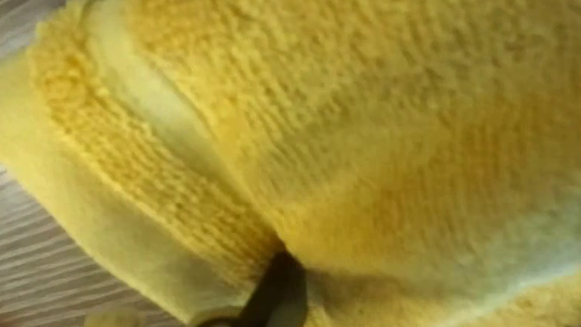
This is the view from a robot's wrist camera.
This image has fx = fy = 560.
the spot at pixel [517, 198] depth from viewpoint: 4 in.
nearer the camera, the spot at pixel [495, 108] or the spot at pixel [163, 199]: The spot at pixel [495, 108].
depth at the spot at pixel [268, 160]: 5 in.
estimated 3D distance, the spot at pixel [495, 108] to the spot at pixel [85, 47]: 3 in.
estimated 3D distance, the spot at pixel [163, 199] to the spot at pixel [517, 198]: 3 in.
the spot at pixel [85, 47] depth from viewpoint: 5 in.
depth reading for the spot at pixel [297, 133]: 5 in.
distance camera to the spot at pixel [267, 11]: 4 in.
